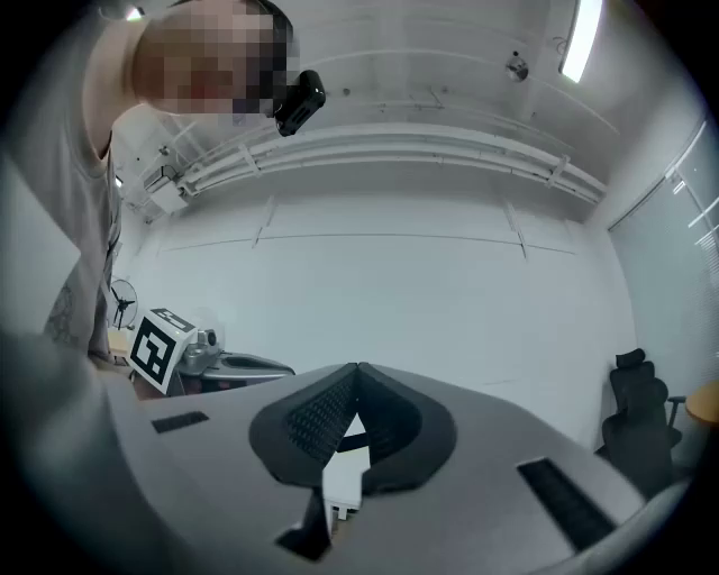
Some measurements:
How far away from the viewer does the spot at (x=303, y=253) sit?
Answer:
131 centimetres
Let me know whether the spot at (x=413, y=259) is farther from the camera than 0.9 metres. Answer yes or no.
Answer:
yes
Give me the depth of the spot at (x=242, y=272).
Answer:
134 centimetres
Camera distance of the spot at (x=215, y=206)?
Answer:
180 centimetres
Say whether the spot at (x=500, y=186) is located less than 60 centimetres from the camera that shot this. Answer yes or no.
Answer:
no
